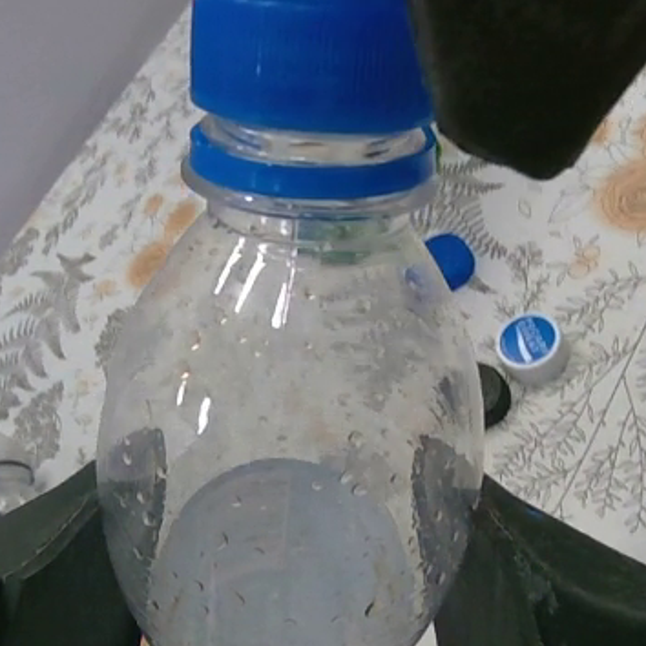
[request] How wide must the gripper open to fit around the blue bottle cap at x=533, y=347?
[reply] Somewhere near 2.7 cm.
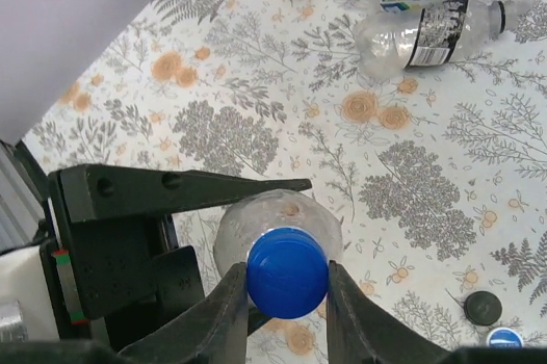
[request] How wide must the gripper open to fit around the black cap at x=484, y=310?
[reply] Somewhere near 3.0 cm.
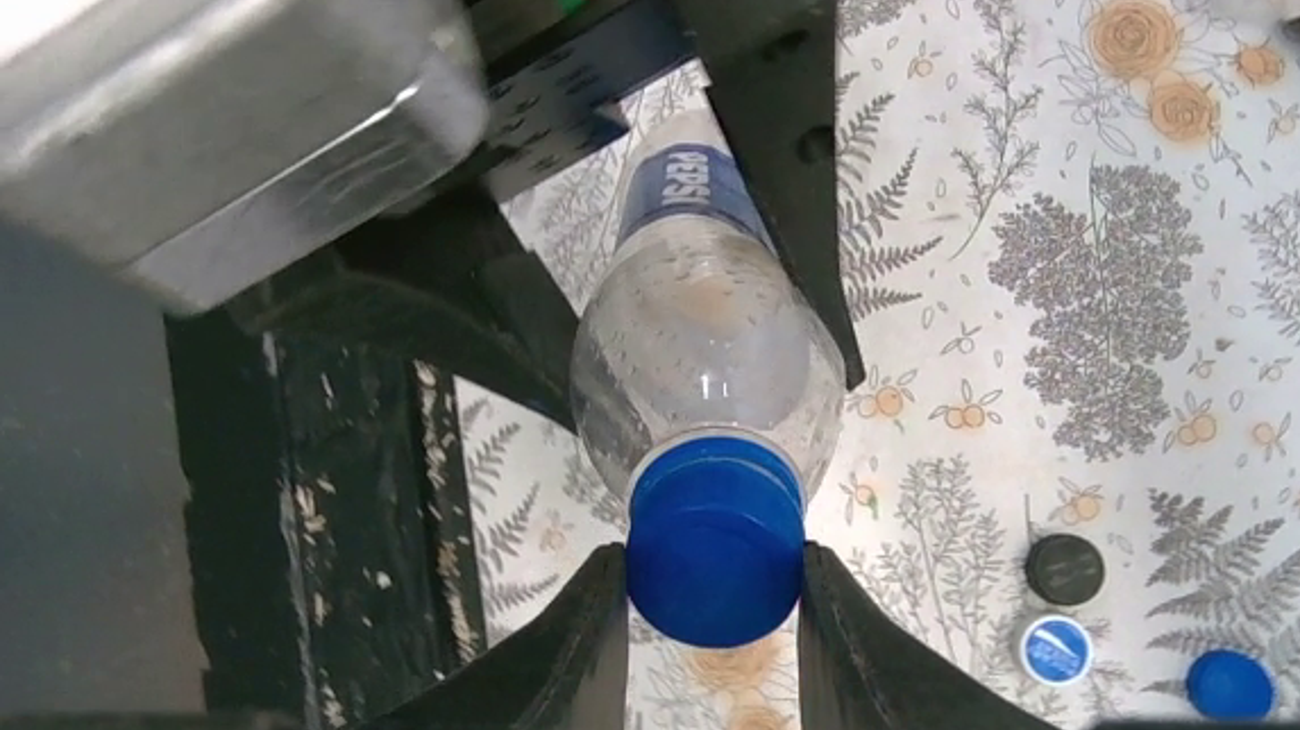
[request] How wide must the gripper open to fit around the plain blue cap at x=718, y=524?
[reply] Somewhere near 2.8 cm.
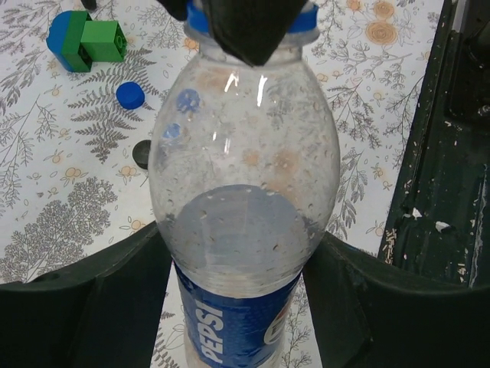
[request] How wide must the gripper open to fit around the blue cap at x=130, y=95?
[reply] Somewhere near 2.8 cm.
